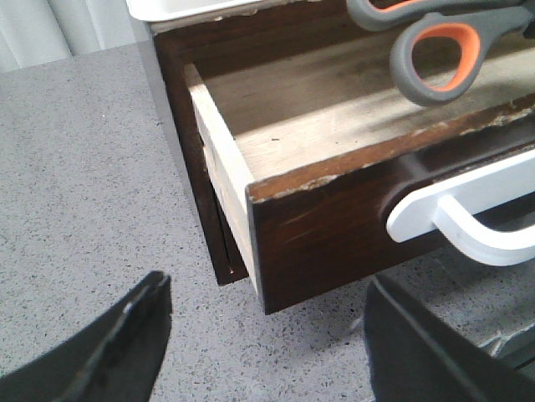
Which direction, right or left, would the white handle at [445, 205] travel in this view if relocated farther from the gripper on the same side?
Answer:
right
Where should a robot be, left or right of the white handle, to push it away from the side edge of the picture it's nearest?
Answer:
right
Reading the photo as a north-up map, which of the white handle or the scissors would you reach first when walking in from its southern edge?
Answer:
the white handle
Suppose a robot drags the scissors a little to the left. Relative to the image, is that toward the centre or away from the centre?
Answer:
toward the centre
